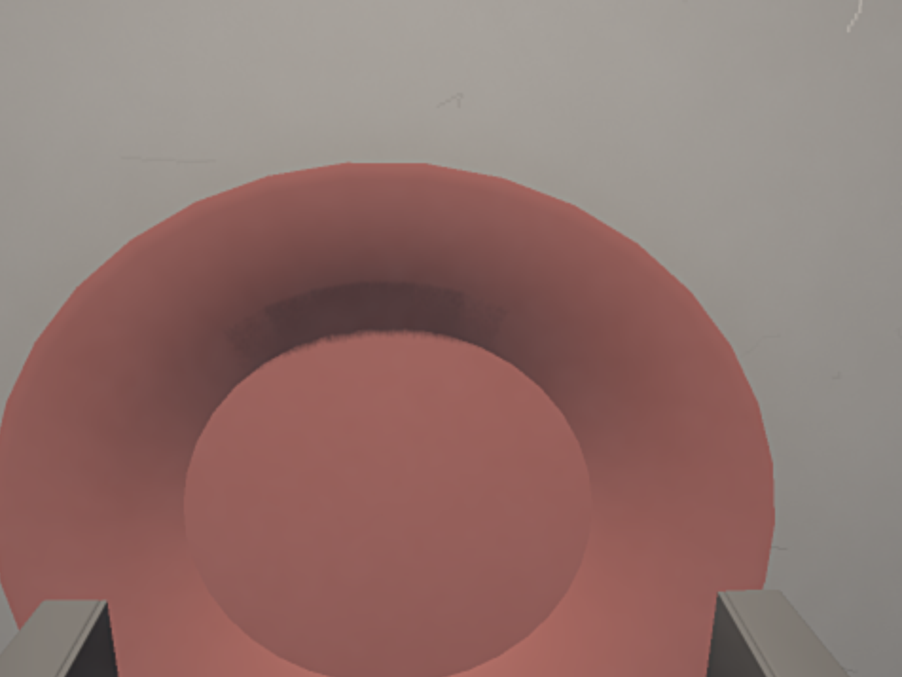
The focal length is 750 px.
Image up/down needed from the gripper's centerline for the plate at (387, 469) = up
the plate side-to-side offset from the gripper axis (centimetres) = left 0.6
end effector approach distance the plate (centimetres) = 3.8
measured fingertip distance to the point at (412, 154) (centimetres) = 8.8
